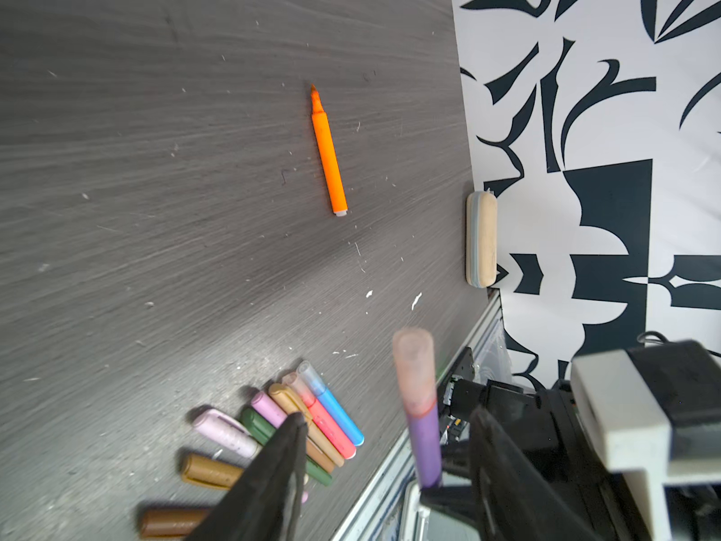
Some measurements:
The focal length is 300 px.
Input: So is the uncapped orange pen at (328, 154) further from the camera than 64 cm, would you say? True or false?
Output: false
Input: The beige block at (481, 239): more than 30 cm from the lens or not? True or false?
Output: true
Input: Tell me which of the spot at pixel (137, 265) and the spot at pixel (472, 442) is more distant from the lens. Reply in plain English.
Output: Of the spot at pixel (137, 265) and the spot at pixel (472, 442), the more remote from the camera is the spot at pixel (137, 265).
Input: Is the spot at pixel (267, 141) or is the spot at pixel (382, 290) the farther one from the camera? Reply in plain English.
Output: Checking the spot at pixel (267, 141) against the spot at pixel (382, 290), the farther from the camera turns out to be the spot at pixel (382, 290).
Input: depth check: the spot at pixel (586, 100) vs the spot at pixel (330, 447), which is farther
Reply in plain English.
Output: Between the spot at pixel (330, 447) and the spot at pixel (586, 100), the one that lies farther from the camera is the spot at pixel (586, 100).
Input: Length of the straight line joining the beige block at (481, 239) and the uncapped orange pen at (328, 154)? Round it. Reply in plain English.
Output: The uncapped orange pen at (328, 154) lies at a distance from the beige block at (481, 239) of about 37 cm.
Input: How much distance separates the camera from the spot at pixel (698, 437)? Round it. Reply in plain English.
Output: Relative to the camera, the spot at pixel (698, 437) sits at a depth of 9 cm.
